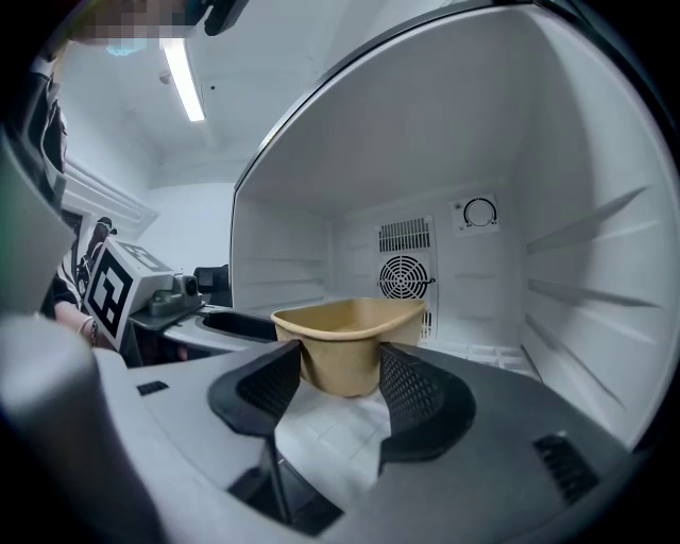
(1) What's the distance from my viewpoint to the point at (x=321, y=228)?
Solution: About 34.7 centimeters.
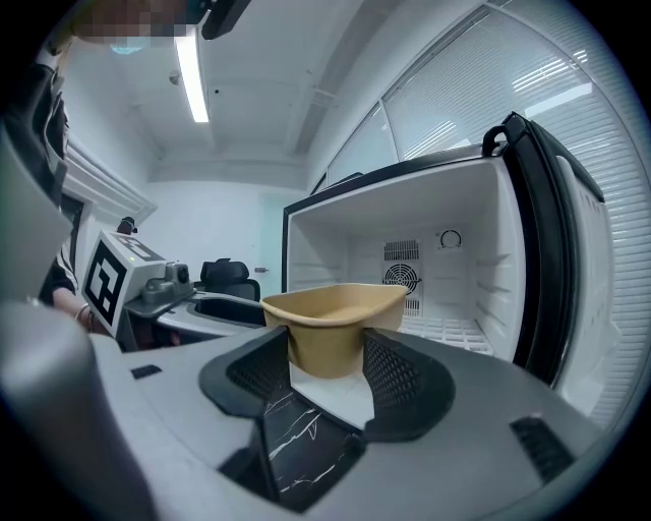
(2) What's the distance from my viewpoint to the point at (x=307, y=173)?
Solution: About 257.8 centimeters.
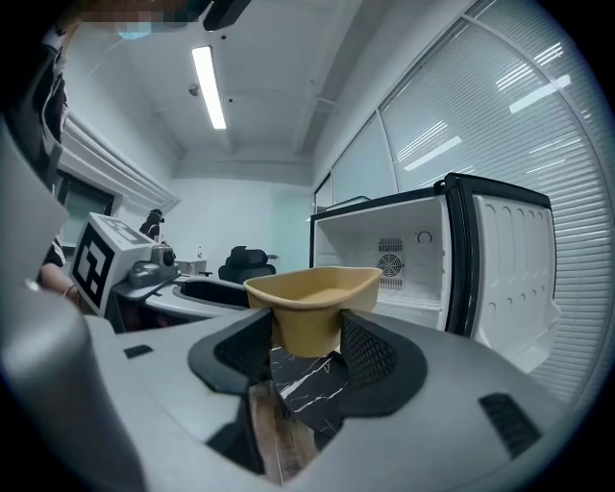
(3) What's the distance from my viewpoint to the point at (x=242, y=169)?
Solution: About 252.0 centimeters.
